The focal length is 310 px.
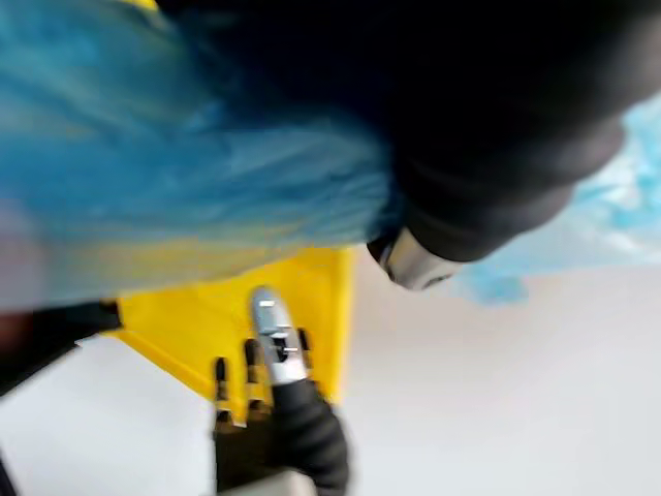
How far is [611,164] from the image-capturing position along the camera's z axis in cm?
26.6

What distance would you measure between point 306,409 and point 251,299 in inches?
1.85

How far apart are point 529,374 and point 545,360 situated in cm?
2.3

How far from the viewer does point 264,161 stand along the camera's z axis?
0.062m

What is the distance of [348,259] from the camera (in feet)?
0.519

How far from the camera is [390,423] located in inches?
14.67

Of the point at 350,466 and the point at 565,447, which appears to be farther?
the point at 565,447

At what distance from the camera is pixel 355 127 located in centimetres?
6.5

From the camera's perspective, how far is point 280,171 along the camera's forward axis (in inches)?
2.55

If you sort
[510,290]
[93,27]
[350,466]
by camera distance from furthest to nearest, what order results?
[510,290], [350,466], [93,27]

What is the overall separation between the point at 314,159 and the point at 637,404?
1.533ft

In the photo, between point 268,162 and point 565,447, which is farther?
point 565,447

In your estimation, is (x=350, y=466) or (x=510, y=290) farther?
(x=510, y=290)

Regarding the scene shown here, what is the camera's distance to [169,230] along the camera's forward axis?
0.209 feet

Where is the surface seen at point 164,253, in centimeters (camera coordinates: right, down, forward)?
(-4.0, -0.1, 7.1)

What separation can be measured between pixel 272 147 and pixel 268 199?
1.2 cm

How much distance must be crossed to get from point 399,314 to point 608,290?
0.677 ft

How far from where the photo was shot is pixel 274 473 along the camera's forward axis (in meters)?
0.116

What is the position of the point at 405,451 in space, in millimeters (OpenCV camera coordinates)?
(77, 235, 381)

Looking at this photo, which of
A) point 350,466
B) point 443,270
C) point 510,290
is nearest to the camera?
point 443,270

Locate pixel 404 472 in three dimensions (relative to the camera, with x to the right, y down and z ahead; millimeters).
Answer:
(78, 268, 390)

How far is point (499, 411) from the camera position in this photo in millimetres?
358

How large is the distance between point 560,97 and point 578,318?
1.192 ft
